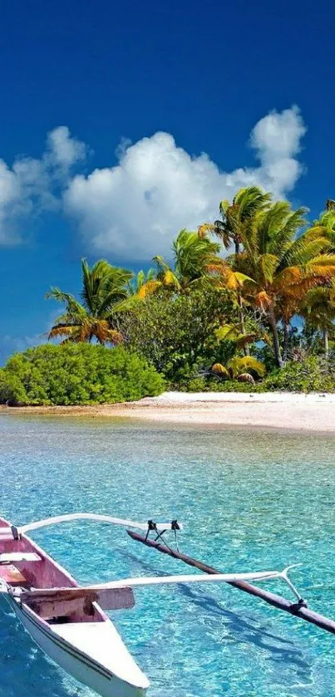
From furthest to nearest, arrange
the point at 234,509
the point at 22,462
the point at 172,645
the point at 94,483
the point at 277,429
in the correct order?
the point at 277,429 → the point at 22,462 → the point at 94,483 → the point at 234,509 → the point at 172,645

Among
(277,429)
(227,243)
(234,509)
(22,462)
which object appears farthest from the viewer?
(227,243)

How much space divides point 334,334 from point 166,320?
898 centimetres

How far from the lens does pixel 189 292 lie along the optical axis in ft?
101

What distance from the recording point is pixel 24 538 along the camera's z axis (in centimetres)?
528

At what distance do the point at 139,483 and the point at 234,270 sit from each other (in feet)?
62.5

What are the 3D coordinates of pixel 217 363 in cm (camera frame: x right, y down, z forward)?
(201, 60, 2852)

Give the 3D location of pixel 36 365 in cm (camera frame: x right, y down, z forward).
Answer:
(-490, 62, 2656)

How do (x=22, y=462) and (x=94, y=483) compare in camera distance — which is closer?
(x=94, y=483)

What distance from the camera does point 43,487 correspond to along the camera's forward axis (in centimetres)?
1038

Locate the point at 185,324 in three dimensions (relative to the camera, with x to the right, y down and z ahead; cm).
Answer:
(76, -100, 2922)

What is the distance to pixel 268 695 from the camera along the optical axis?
3988mm

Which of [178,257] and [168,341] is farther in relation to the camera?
[178,257]

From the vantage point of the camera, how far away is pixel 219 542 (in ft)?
23.4

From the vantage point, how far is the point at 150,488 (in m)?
10.2

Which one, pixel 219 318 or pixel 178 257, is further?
pixel 178 257

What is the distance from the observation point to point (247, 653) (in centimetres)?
452

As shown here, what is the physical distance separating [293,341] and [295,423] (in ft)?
40.2

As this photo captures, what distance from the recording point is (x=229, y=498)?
9.26 m

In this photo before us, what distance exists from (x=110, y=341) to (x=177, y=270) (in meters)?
4.96

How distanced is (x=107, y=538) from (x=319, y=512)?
2609 millimetres

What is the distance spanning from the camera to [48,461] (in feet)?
42.4

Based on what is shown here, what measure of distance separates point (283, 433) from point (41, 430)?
625 centimetres
